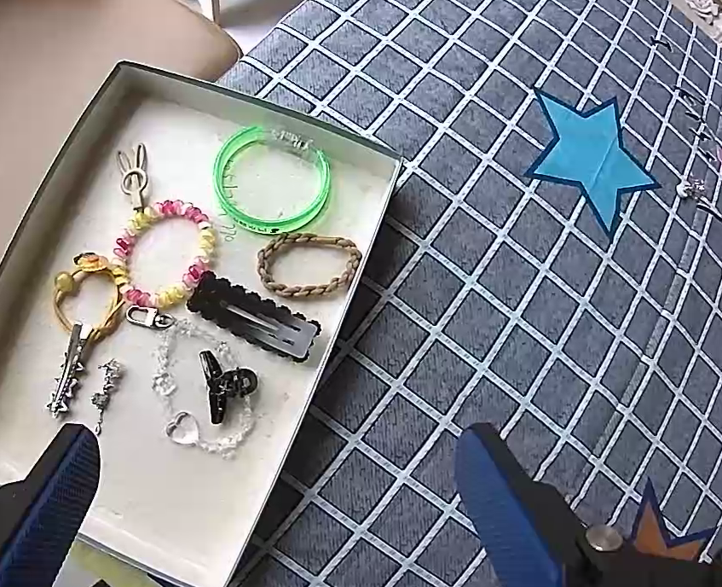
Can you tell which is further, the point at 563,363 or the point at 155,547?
the point at 563,363

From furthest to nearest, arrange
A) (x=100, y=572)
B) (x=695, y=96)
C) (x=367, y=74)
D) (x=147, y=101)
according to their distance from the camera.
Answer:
(x=695, y=96) → (x=367, y=74) → (x=147, y=101) → (x=100, y=572)

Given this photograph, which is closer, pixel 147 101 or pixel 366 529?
pixel 366 529

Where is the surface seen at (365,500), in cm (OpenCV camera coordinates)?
(0.6, 12.8, 31.0)

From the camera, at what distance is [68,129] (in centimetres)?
45.8

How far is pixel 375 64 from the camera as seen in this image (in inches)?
14.95

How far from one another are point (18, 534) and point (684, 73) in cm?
61.2

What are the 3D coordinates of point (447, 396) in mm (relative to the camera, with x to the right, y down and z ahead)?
(57, 65, 331)

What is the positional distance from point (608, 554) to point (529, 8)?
1.561 feet

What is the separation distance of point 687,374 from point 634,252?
109 mm

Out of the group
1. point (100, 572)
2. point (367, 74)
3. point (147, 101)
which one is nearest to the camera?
point (100, 572)

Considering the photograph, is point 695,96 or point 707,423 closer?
point 707,423

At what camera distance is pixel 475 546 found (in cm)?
31.3

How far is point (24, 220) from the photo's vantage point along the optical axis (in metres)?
0.280

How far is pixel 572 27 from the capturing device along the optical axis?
424 millimetres

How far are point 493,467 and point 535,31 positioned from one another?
43.2 centimetres

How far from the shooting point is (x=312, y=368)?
0.320 m

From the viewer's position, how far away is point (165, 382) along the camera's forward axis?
11.89 inches

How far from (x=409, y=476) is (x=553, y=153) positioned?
26.3 cm

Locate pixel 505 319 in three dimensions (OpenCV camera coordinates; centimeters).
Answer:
(9.9, 1.7, 34.9)

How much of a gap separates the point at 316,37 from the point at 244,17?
80.9 centimetres

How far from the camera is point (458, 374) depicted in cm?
33.5

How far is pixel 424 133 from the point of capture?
371mm
